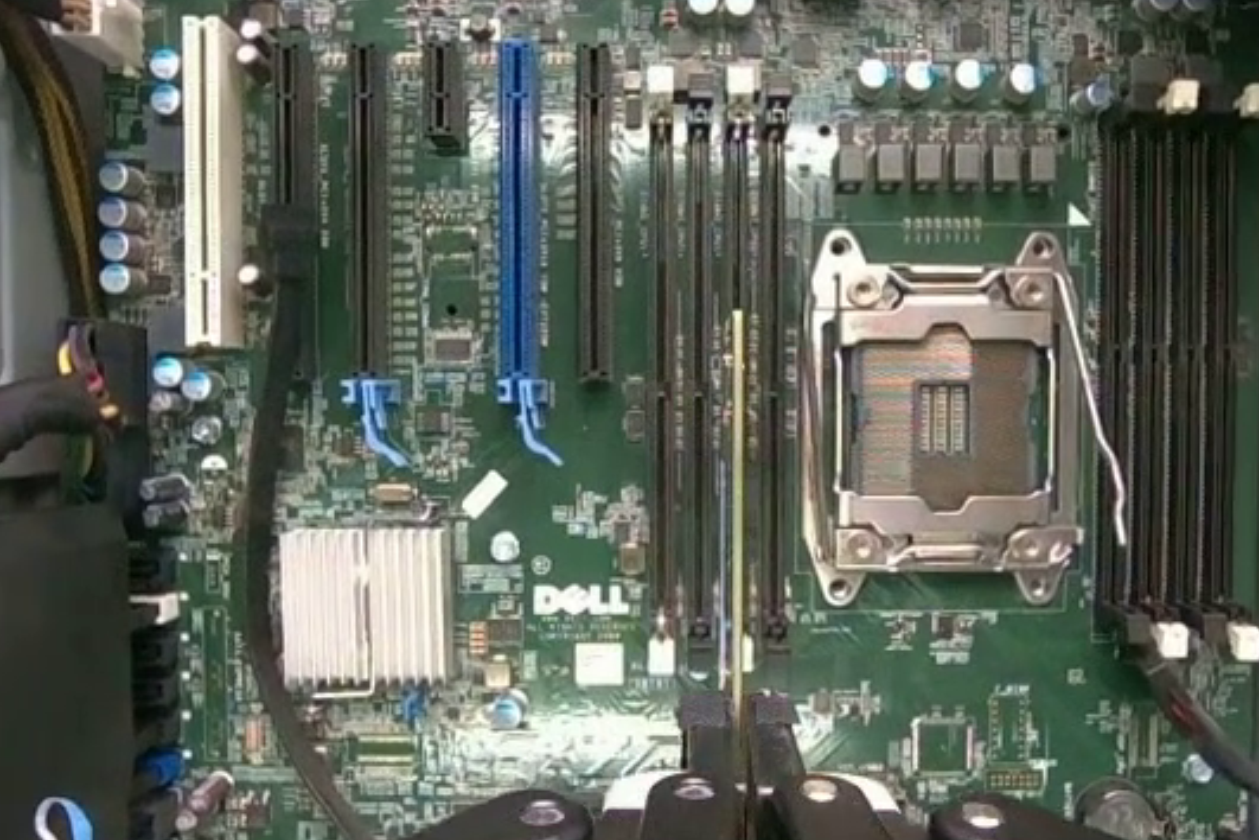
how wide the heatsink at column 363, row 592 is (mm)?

around 45 millimetres

